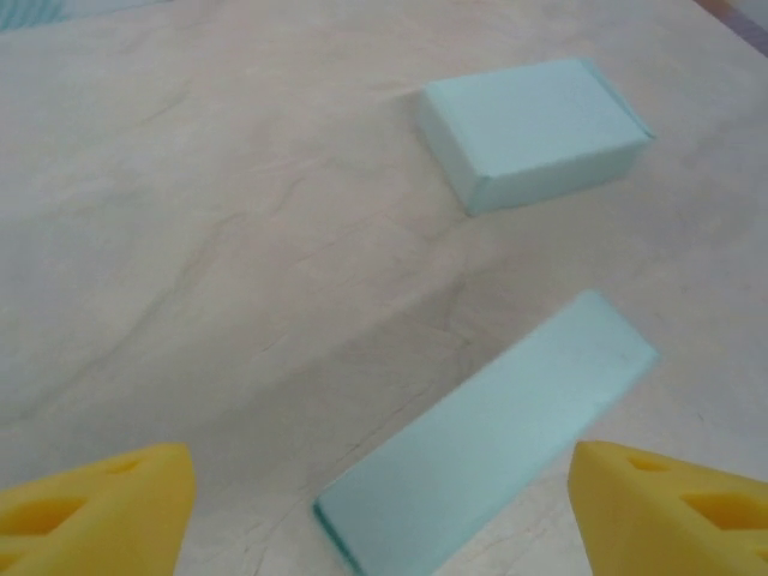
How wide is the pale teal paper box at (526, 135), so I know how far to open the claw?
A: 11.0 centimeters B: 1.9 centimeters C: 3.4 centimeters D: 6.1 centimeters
A

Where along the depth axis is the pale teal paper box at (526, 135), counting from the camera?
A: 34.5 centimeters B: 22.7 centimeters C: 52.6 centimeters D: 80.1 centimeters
A

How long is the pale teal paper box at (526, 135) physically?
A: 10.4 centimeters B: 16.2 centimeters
B

